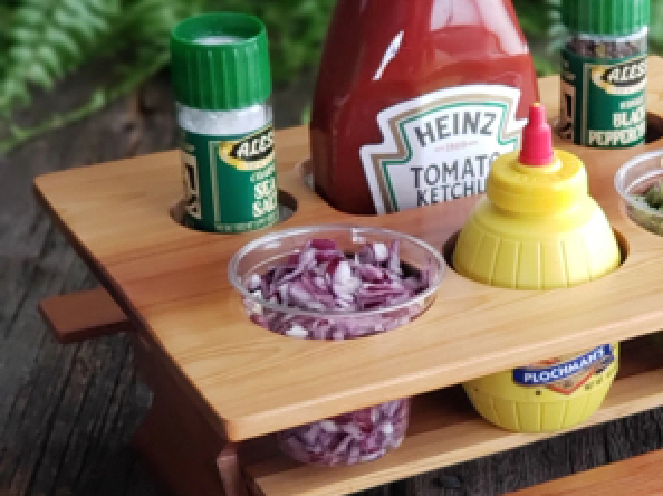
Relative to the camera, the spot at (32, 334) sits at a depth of 115.7 centimeters.
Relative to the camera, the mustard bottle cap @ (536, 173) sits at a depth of 89.2 centimeters.
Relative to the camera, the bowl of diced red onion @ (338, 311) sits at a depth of 86.3 centimeters.
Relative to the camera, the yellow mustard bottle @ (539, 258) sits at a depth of 89.4 centimeters.
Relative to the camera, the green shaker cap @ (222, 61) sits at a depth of 89.9 centimeters.
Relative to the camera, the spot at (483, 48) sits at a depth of 96.5 centimeters.
